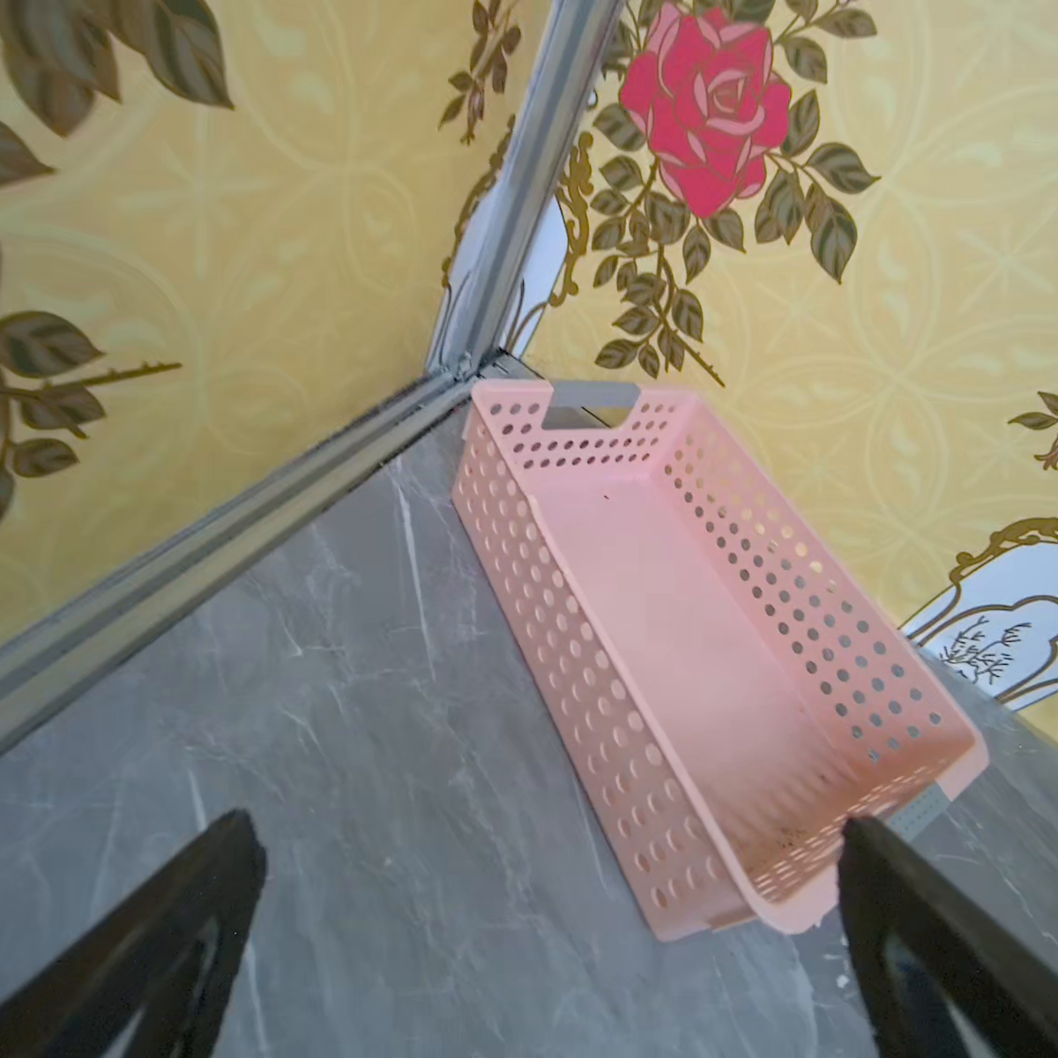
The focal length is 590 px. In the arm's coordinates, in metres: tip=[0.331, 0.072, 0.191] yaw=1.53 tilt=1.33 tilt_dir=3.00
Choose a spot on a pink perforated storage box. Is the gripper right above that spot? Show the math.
Pink perforated storage box: at (658, 585)
Spot straight below the gripper: (337, 1045)
Offset right in the picture ≈ 0.169 m
Offset up in the picture ≈ 0.251 m
Picture right, in the arm's axes = (cos(yaw), sin(yaw)) = (cos(1.53), sin(1.53)) = (0.041, 0.999)
Picture up, in the arm's axes = (-sin(yaw), cos(yaw)) = (-0.999, 0.041)
Move = offset right * picture right + offset up * picture up = 0.169 * (0.041, 0.999) + 0.251 * (-0.999, 0.041) = (-0.244, 0.179) m
Target = tip + move = (0.331, 0.072) + (-0.244, 0.179) = (0.087, 0.251) m
Distance to move = sqrt((-0.244)^2 + 0.179^2) = 0.303 m
Lined up (within 0.02 m)? 0.303 >= 0.02, so no
